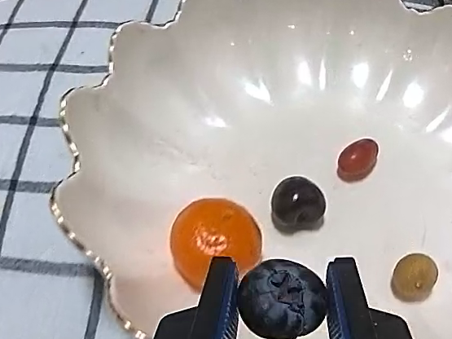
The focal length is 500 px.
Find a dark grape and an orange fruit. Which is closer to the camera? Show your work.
Dark grape: at (298, 203), depth ≈ 25.5 cm
Orange fruit: at (215, 239), depth ≈ 21.9 cm
Depths: 21.9 < 25.5
Closer to the camera: orange fruit
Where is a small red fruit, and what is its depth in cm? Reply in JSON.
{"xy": [357, 158], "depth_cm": 28.7}
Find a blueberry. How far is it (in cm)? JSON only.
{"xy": [282, 298], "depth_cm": 11.0}
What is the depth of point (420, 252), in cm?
26.5
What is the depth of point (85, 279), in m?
0.240
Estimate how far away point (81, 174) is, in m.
0.219
